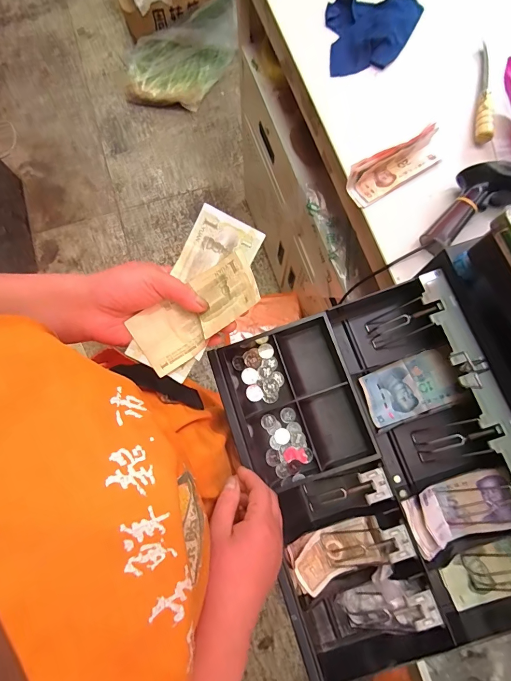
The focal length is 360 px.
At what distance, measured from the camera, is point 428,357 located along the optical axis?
46.6 centimetres

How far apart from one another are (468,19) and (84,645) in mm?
943

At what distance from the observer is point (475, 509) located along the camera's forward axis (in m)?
0.400

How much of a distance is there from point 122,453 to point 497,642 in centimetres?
67.9

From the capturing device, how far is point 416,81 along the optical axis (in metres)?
0.599

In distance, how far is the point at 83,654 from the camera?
5.97 inches

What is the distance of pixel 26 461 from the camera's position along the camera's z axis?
6.67 inches

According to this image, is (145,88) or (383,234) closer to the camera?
(383,234)

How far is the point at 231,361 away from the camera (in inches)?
17.86

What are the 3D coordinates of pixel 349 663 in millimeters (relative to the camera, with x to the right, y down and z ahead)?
(101, 348, 387)

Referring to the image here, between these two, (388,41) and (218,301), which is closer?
(218,301)

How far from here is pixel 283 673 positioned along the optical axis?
1.098 metres

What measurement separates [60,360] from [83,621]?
0.421 ft

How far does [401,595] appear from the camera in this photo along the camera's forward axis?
38.0 centimetres

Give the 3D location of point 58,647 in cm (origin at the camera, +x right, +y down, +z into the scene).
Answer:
(-8.0, 12.5, 14.6)

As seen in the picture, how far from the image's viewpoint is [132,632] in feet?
0.553

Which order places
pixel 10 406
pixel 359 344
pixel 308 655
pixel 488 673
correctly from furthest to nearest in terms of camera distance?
pixel 488 673
pixel 359 344
pixel 308 655
pixel 10 406

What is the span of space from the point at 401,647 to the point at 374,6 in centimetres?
93.2

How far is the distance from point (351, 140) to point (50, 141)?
64.05 inches

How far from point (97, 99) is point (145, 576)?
2053 mm

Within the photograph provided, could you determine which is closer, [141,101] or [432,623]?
[432,623]

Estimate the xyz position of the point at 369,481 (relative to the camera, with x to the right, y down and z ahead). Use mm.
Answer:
(127, 158, 402)

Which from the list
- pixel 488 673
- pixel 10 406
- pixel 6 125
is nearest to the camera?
pixel 10 406
